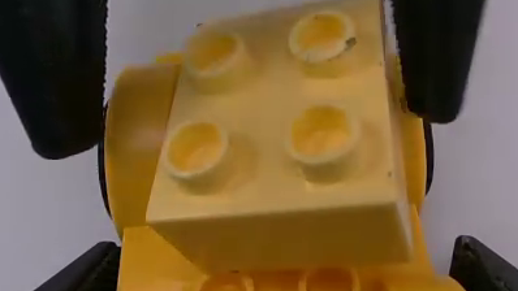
[INFO] fingertips → the paler yellow block @ x=279, y=174: 3.6 centimeters.
